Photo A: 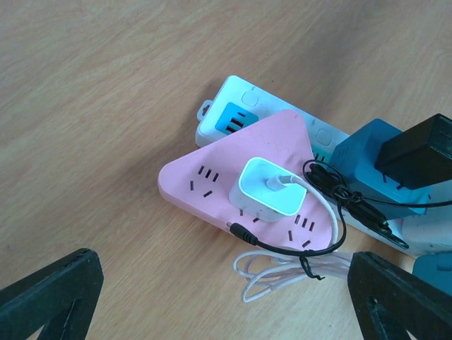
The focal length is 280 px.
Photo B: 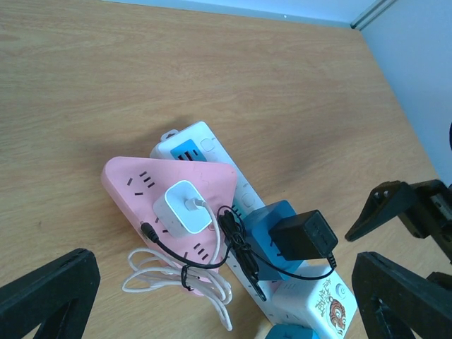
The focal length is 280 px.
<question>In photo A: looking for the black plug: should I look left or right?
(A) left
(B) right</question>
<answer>(B)</answer>
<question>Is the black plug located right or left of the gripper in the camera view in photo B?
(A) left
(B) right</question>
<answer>(B)</answer>
